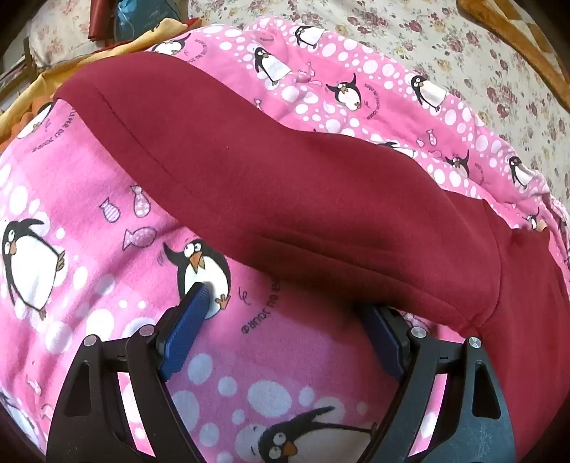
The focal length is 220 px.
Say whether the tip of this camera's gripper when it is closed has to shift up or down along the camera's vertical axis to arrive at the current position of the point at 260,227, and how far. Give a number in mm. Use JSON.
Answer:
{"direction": "up", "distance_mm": 38}

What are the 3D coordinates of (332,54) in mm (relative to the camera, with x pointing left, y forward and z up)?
(-69, 219, 245)

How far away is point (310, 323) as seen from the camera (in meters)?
0.098

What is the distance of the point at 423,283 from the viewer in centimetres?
8.7

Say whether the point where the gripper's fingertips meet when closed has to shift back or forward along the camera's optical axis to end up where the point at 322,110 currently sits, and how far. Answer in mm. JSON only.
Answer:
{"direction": "forward", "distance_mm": 84}

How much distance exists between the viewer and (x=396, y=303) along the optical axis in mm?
90

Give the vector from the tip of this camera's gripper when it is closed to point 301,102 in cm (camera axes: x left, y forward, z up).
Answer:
(-2.2, 7.6, 17.7)

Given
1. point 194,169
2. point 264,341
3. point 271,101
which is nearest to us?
point 264,341

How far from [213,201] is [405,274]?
0.103m

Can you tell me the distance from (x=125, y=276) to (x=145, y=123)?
0.307 ft

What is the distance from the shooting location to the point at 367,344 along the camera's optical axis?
89 mm

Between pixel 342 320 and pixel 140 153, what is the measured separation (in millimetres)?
146

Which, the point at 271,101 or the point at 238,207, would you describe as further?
the point at 271,101

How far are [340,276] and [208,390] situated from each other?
0.262 ft

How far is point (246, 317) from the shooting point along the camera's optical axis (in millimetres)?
101

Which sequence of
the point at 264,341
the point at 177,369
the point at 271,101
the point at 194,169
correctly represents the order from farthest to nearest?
1. the point at 271,101
2. the point at 194,169
3. the point at 264,341
4. the point at 177,369

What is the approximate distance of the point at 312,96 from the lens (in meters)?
0.214

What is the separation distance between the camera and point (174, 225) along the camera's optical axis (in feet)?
0.393

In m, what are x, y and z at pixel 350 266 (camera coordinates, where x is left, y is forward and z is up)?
(-0.032, 0.097, -0.015)

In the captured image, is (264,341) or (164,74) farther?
(164,74)

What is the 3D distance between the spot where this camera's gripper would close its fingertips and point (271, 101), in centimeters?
17.7

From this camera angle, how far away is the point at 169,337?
6.9 centimetres

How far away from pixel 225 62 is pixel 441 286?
0.812ft

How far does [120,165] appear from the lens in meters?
0.100

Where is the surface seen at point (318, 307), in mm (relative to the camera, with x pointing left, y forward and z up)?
(-18, 104, -36)

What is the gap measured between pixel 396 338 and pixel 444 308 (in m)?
0.040
